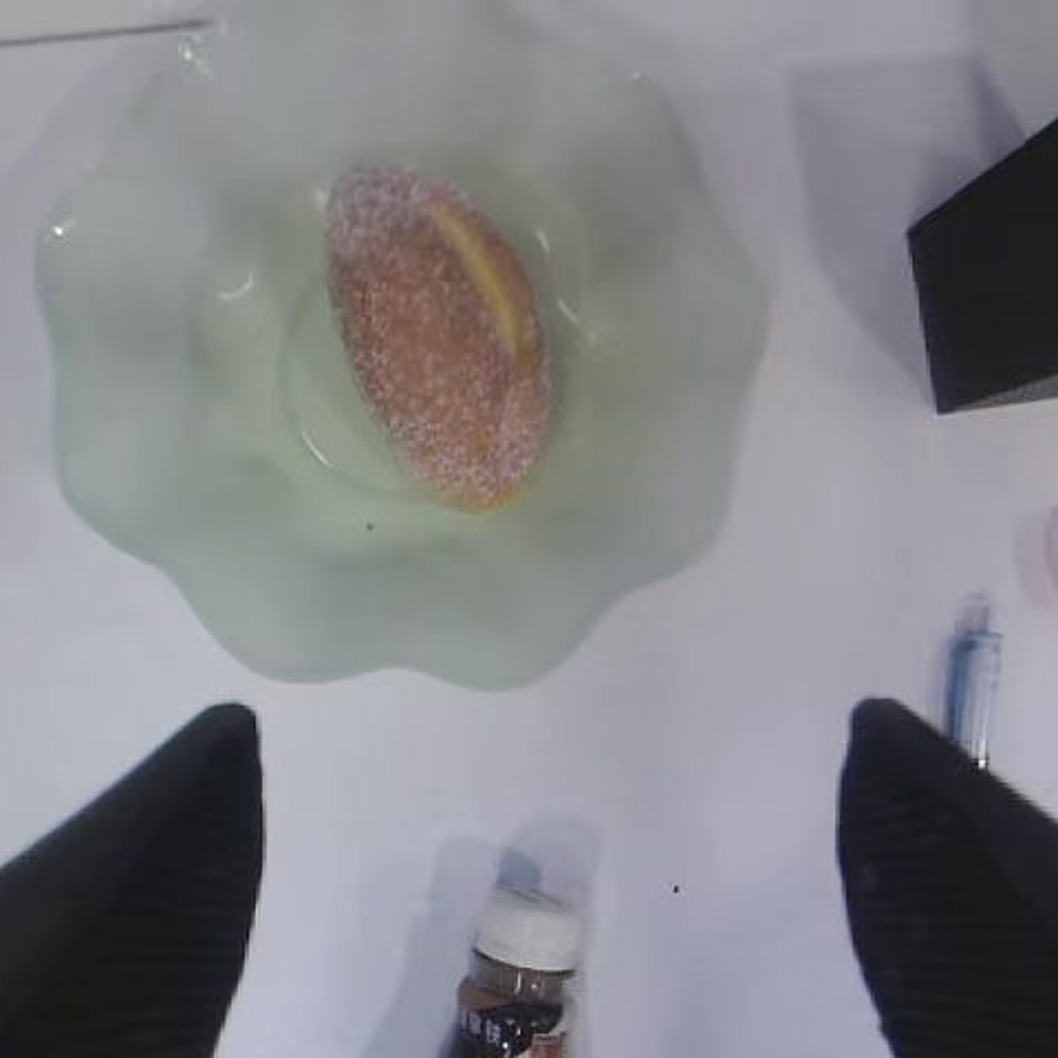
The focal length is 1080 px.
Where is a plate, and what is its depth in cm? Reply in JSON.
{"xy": [219, 446], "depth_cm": 35.9}
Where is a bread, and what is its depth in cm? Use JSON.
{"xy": [430, 292], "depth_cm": 31.8}
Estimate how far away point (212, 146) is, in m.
0.340
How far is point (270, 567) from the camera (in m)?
0.368
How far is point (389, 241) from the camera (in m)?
0.320
